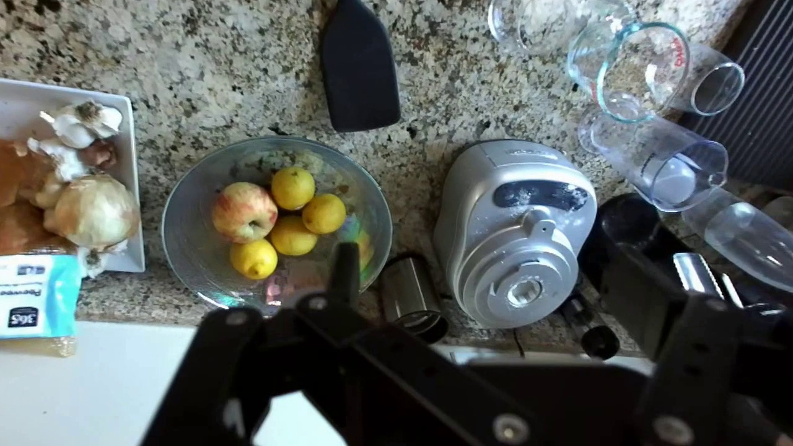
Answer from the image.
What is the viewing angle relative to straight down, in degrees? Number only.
35
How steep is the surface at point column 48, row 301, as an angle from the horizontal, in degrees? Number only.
43
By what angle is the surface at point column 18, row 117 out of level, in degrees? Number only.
4
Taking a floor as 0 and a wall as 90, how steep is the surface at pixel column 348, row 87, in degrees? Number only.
7
